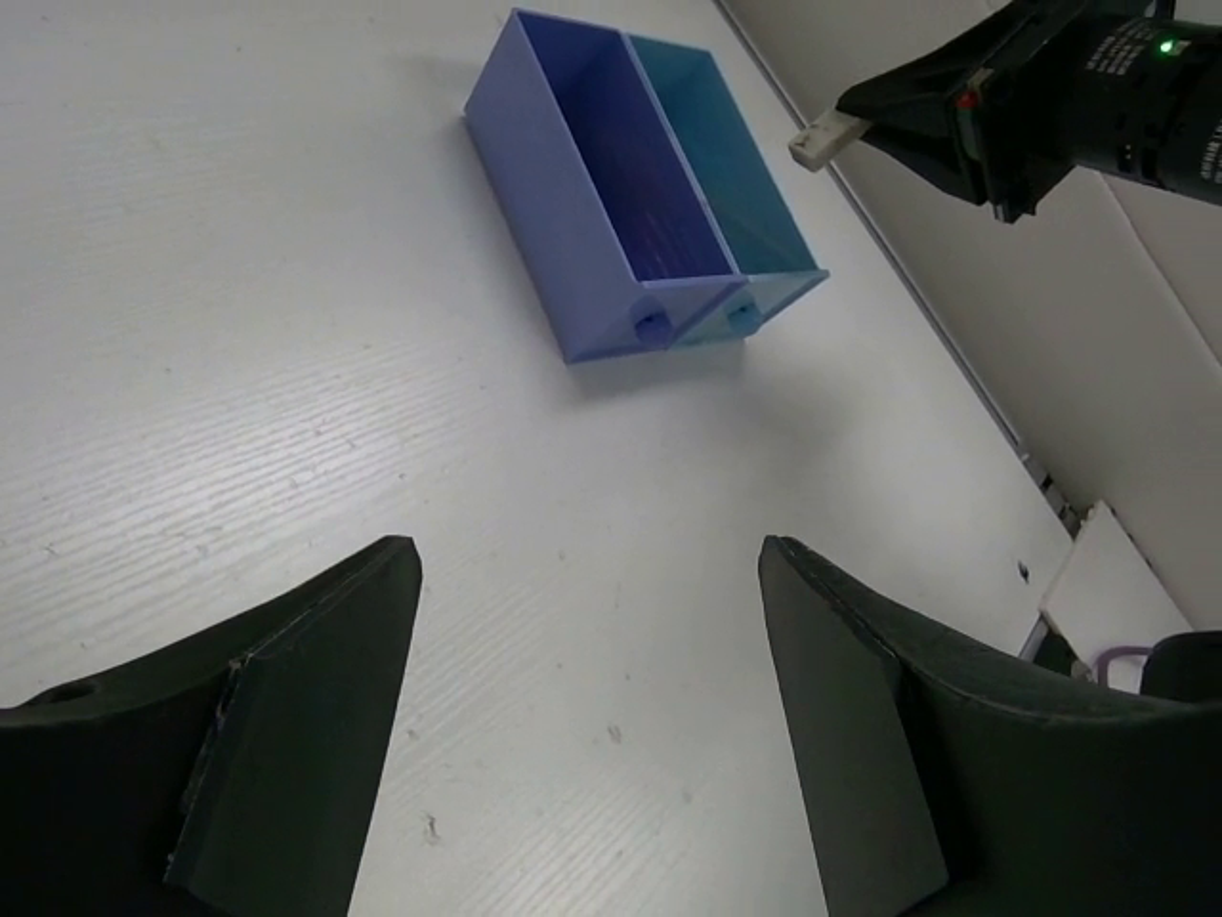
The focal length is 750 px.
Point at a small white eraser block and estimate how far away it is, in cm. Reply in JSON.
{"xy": [833, 128], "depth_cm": 37.8}
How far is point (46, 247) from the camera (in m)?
0.281
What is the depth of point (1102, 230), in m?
0.589
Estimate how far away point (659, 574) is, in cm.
38.1
